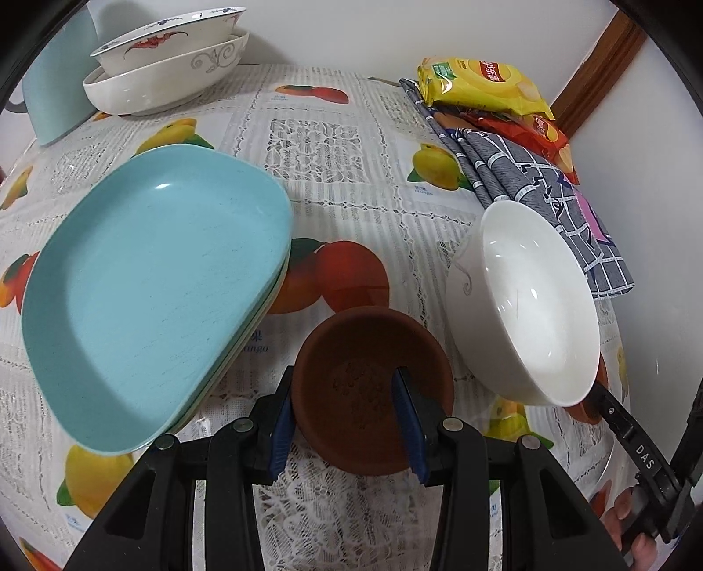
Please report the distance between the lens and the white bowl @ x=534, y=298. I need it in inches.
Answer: 6.2
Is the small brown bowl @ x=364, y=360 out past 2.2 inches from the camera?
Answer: Yes
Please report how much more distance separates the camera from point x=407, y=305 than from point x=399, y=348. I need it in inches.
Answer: 1.2
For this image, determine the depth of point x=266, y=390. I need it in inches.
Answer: 4.7
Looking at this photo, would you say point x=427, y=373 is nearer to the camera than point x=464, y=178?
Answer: Yes
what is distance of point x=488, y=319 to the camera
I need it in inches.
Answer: 3.9
